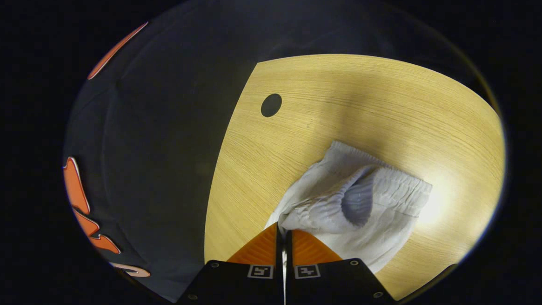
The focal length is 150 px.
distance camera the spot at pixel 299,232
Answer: About 0.11 metres.
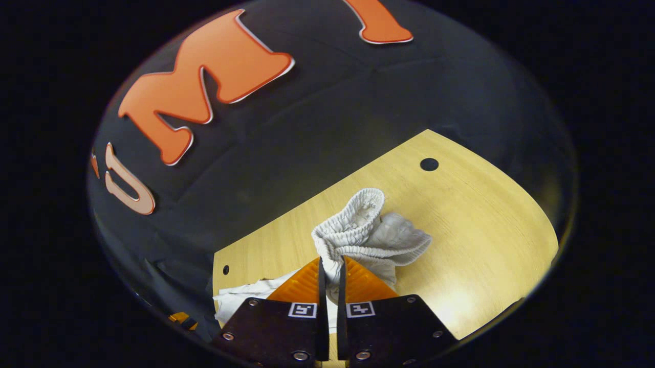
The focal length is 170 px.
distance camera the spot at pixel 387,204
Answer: About 0.40 metres.
